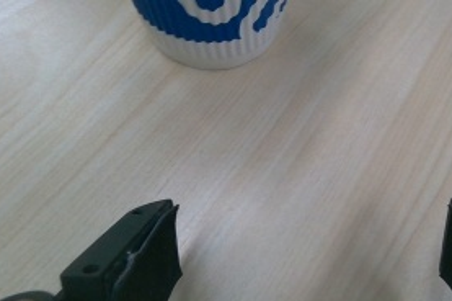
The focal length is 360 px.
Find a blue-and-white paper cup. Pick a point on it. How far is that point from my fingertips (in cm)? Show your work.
Where the fingertips would meet: pixel (306, 220), depth ≈ 11.4 cm
Blue-and-white paper cup: pixel (211, 33), depth ≈ 12.6 cm
Ahead = object depth - fingertip depth = 12.6 - 11.4 = 1.2 cm
Right of the fingertips ≈ -3.3 cm
Down from the fingertips ≈ -6.6 cm
Total distance = sqrt(ahead^2 + right^2 + down^2) = sqrt(1.2^2 + (-3.3)^2 + (-6.6)^2) = 7.5 cm
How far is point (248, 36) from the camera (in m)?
0.133
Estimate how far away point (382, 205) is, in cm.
12.5
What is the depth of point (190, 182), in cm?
12.2
